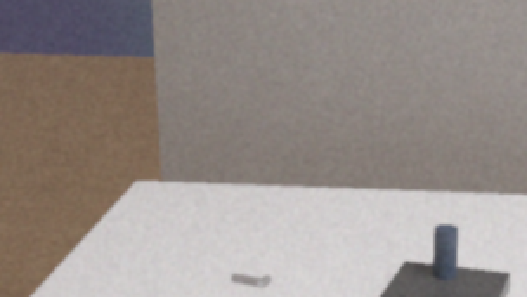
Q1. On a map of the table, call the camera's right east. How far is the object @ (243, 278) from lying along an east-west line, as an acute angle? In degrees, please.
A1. 28°.

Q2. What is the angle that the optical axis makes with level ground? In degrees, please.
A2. 16°.

